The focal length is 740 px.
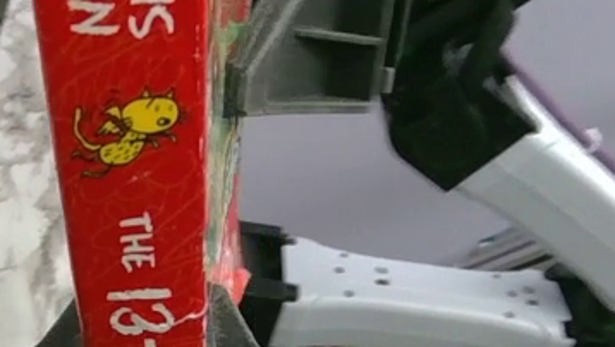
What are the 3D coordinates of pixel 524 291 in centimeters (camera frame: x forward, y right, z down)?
(52.0, 14.2, 7.9)

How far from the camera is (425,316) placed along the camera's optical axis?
49.0 cm

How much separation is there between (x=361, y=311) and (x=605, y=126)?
0.377 metres

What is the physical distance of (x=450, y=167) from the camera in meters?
0.389

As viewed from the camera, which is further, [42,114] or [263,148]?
[263,148]

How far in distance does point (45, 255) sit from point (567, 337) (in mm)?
357

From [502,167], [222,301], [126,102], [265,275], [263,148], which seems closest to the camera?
[126,102]

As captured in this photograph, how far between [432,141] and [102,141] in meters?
0.307

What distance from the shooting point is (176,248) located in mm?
88

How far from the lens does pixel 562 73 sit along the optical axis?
2.338ft

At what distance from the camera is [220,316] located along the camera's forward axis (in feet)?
0.386

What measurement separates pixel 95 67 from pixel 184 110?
11 mm

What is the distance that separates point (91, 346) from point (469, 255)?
0.768 m

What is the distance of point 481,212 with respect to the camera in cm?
82.3

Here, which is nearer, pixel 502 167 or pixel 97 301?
pixel 97 301

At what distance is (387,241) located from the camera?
2.781 ft

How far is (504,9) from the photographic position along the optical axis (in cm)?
35.4

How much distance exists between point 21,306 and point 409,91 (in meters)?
0.291

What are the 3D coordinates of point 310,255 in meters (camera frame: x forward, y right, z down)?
(0.499, 0.000, 0.054)

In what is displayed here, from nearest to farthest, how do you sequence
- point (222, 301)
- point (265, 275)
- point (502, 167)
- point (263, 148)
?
1. point (222, 301)
2. point (502, 167)
3. point (265, 275)
4. point (263, 148)

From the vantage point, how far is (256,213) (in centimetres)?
84.0

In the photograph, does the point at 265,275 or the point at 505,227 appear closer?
the point at 265,275

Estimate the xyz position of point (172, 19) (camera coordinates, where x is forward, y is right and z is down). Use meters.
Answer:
(0.075, -0.014, -0.016)
